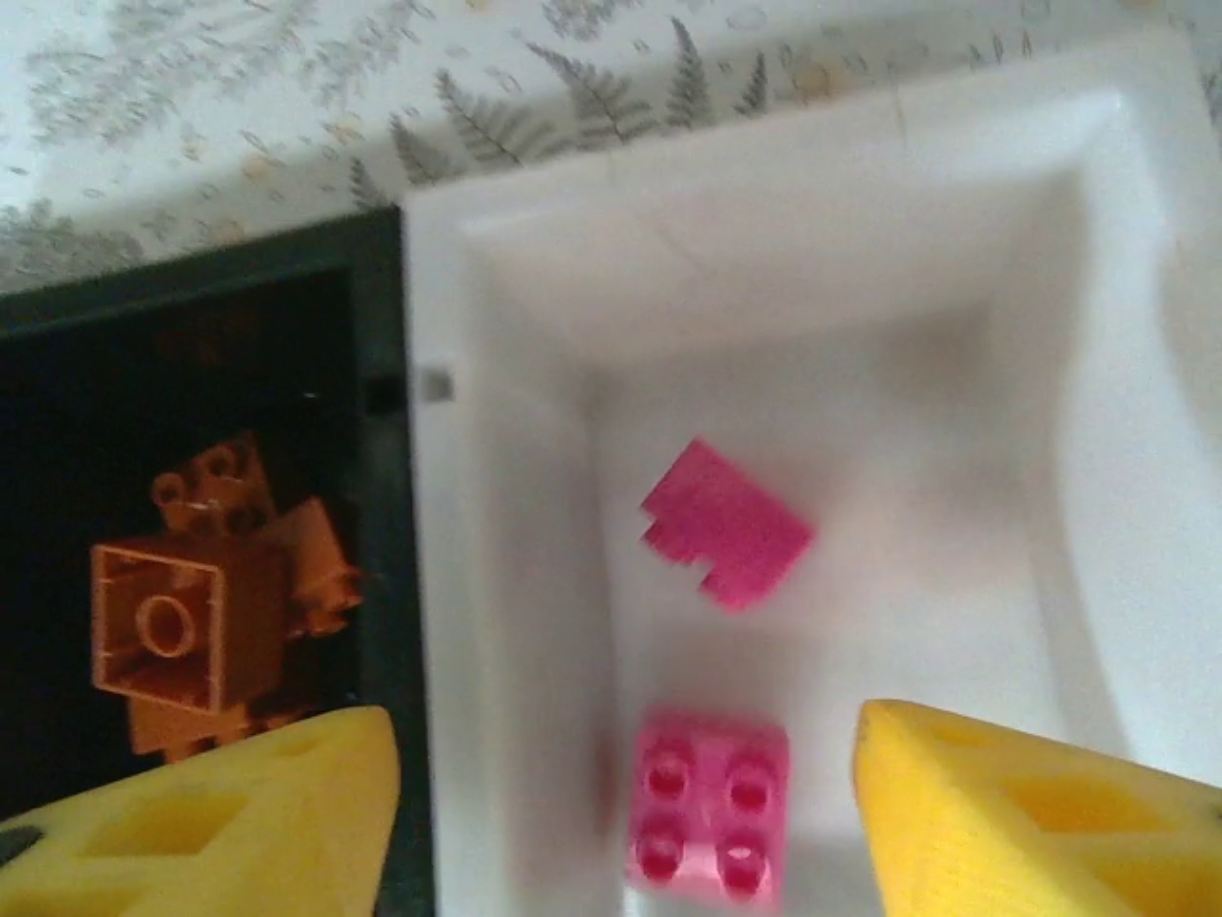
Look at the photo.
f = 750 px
Prompt: Packing a shelf left to right in the order shown in the photo, does the orange-brown lego at (x=188, y=610) go in after or before the pink cube-like brick at (x=711, y=782)?
Response: Before.

Prompt: After mirroring the image left-to-right, would the bright pink lego at (x=711, y=514) sit to the right or left of the orange-brown lego at (x=188, y=610)?
Response: Left.

Prompt: Tearing strips off a print of this image starting at its bottom, which of the pink cube-like brick at (x=711, y=782) or the orange-brown lego at (x=188, y=610) is torn away first?
Response: The pink cube-like brick.

